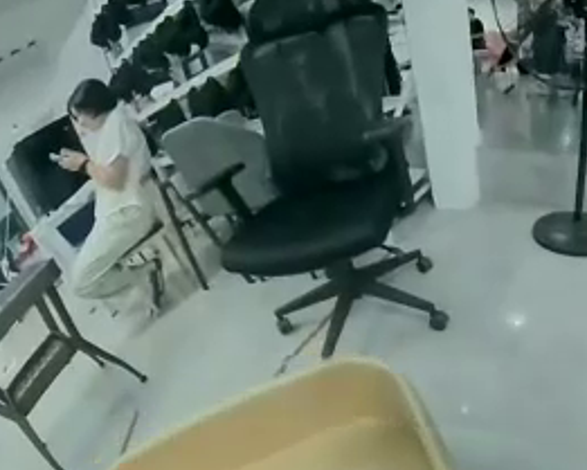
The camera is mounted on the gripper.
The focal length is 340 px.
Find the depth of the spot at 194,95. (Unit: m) 2.22 metres
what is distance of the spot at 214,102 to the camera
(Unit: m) 2.10 metres
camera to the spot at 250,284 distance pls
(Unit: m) 1.99 metres
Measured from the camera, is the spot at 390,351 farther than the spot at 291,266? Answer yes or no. yes
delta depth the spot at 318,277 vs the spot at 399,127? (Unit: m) 0.93 metres
